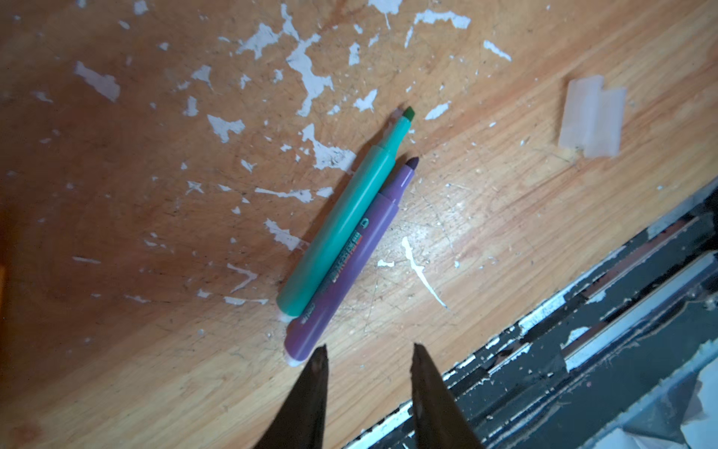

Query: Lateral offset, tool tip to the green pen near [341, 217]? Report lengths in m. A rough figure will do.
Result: left by 0.01
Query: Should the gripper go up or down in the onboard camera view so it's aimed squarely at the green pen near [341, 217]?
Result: up
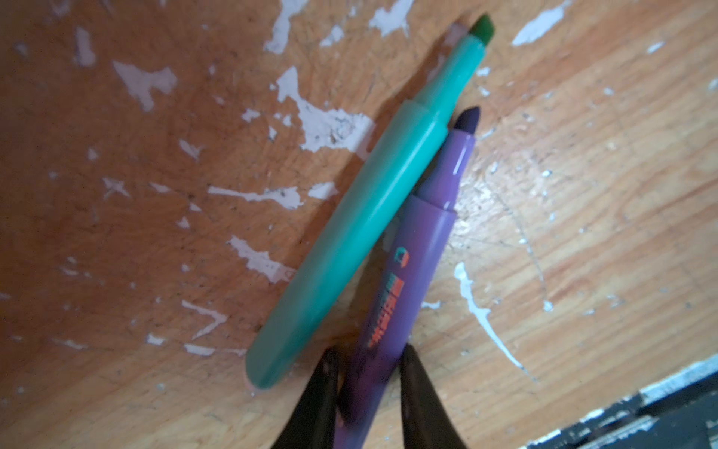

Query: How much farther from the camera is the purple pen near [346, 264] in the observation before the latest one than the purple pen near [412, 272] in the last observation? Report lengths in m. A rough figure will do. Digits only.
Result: 0.06
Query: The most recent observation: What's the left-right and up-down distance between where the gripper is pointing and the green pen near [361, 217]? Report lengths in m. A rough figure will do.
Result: left by 0.00, up by 0.06
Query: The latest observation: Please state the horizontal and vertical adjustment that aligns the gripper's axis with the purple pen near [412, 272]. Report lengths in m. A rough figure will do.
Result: right by 0.01, up by 0.04
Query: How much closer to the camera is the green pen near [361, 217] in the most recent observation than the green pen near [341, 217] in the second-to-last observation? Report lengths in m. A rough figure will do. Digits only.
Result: 0.06
